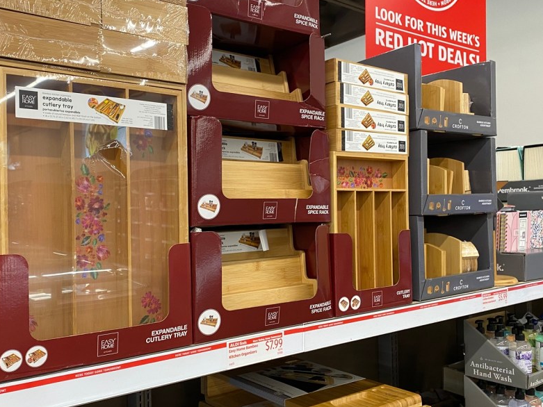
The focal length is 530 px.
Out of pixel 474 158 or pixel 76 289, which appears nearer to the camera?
pixel 76 289

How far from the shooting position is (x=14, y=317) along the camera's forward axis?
2.92 ft

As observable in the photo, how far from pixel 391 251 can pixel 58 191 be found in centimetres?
102

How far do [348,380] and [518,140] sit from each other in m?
4.19

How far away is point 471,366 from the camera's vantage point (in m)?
2.19

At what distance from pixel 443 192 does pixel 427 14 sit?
92 centimetres

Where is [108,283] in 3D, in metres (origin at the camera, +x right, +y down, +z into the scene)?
(-0.33, 0.16, 1.06)

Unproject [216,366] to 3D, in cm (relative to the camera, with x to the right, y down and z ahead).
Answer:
(-12, 36, 115)

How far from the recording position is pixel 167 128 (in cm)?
113

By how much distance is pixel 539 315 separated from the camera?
3377 millimetres

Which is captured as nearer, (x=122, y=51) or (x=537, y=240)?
(x=122, y=51)

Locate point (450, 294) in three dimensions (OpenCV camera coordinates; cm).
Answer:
(59, 30, 178)

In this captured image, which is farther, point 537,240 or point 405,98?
point 537,240

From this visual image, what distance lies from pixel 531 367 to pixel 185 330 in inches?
63.3

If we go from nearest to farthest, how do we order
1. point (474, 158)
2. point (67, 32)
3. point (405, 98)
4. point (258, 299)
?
1. point (67, 32)
2. point (258, 299)
3. point (405, 98)
4. point (474, 158)

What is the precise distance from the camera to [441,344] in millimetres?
2776

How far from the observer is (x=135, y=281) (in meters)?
1.09

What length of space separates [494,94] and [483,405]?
3.91 ft

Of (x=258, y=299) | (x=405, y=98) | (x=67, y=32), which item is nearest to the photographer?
(x=67, y=32)

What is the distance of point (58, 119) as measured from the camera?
974 mm

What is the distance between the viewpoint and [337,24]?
6.85m

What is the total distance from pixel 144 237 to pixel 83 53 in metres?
0.39

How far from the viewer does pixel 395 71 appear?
1702 millimetres
